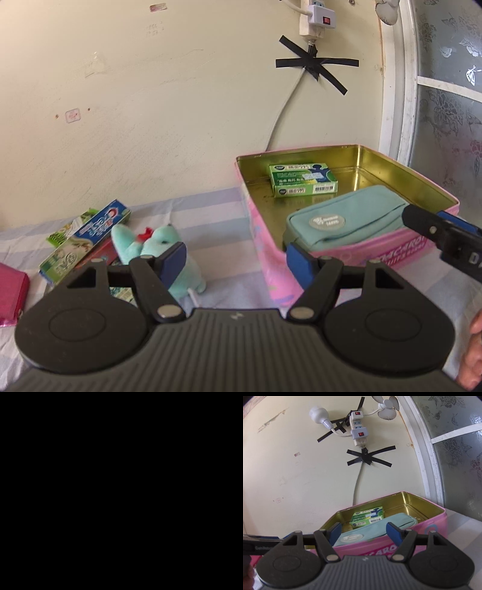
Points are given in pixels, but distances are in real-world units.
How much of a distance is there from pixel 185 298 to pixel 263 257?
99 millimetres

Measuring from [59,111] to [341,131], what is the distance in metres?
0.634

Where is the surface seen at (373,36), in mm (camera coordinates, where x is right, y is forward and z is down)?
(365, 398, -418)

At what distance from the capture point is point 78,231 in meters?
0.283

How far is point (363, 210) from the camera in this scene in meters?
0.283

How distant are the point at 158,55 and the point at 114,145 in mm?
190

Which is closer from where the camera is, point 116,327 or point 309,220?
point 116,327

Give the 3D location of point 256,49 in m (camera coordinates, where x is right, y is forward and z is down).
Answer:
(0.041, 0.371, -0.282)

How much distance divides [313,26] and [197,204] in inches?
16.74

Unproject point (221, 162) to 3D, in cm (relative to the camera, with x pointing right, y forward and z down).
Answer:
(-3.0, 46.1, -6.6)

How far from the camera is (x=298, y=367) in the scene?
0.038 meters

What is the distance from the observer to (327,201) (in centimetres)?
30.6

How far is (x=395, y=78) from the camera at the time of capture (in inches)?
16.56

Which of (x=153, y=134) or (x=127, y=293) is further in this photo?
(x=153, y=134)

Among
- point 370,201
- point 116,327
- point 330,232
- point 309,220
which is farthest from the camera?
point 370,201

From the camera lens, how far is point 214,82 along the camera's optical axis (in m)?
0.384

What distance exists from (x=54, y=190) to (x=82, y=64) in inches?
10.78

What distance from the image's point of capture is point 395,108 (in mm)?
463

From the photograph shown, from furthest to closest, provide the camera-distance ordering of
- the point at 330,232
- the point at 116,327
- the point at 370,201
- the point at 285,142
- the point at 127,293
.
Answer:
1. the point at 285,142
2. the point at 370,201
3. the point at 330,232
4. the point at 127,293
5. the point at 116,327

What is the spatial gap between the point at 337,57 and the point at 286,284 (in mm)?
491

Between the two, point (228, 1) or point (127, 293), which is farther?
point (228, 1)

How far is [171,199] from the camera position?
45.0 cm

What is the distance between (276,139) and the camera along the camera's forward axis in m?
0.468
